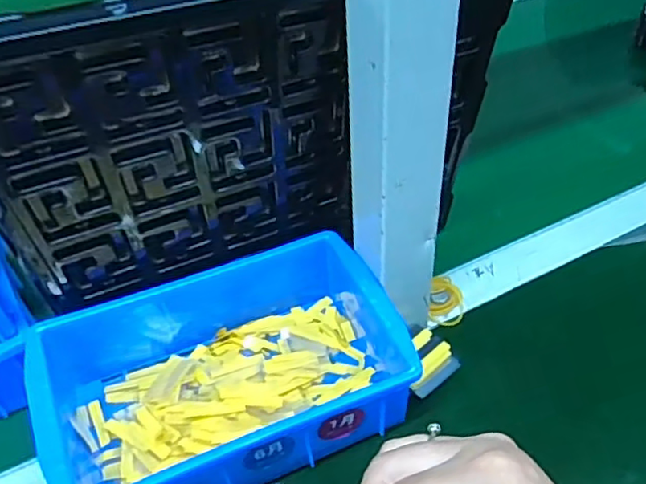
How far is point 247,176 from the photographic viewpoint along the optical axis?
385 mm

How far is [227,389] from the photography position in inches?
15.47

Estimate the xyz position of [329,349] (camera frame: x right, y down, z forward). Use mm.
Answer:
(5, 75, 420)

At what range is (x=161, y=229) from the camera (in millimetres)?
387

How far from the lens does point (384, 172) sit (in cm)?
33.2

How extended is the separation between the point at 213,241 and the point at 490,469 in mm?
264

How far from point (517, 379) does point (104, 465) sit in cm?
26.7

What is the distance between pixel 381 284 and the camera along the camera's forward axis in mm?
387

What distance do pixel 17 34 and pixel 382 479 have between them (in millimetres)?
221

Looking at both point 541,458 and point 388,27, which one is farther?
point 541,458

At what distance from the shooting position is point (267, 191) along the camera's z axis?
401 millimetres

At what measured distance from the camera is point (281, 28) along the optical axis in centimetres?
31.9

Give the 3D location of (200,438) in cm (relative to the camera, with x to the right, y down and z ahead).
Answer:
(-7.2, 11.8, 36.3)

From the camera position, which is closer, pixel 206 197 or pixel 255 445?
pixel 255 445

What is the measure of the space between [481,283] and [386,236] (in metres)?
0.150

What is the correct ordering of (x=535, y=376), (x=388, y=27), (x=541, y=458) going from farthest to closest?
(x=535, y=376) > (x=541, y=458) > (x=388, y=27)

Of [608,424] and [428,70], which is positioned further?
[608,424]

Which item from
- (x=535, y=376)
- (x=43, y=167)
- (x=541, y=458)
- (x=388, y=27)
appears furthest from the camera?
(x=535, y=376)

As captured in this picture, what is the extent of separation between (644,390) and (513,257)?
0.510 ft

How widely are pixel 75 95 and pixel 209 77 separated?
0.060 m

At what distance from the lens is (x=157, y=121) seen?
329 millimetres

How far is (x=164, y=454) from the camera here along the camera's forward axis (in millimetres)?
362

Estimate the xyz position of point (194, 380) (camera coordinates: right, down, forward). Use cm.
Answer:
(-8.3, 9.1, 40.4)
